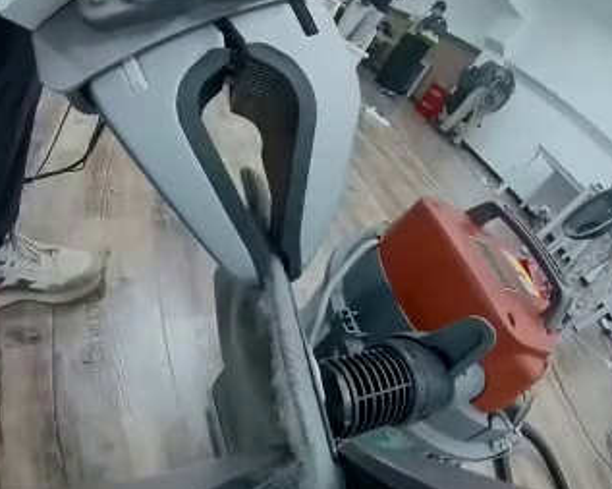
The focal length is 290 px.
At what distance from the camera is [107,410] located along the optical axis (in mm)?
365

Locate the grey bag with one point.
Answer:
(286, 370)

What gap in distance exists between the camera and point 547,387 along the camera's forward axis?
0.940m

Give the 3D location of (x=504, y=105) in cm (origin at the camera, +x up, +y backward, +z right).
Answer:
(222.1, -376.3, 291.6)

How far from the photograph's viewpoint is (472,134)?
425.5 centimetres

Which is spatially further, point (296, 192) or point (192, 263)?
point (192, 263)

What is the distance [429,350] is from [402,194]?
4.647 feet

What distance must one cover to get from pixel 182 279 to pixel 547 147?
15.370ft

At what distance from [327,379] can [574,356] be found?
2.092m

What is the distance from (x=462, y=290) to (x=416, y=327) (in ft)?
0.157

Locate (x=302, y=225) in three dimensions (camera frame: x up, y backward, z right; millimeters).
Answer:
(8, -127, -2)

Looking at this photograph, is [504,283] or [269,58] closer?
[269,58]

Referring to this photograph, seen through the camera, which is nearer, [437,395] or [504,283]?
[437,395]

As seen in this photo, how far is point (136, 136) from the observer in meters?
0.103

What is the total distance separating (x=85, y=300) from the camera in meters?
0.471

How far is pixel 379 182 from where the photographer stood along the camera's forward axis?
1.452m

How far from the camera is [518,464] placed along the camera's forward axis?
0.574 meters

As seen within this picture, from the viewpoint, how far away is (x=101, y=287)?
0.503 m
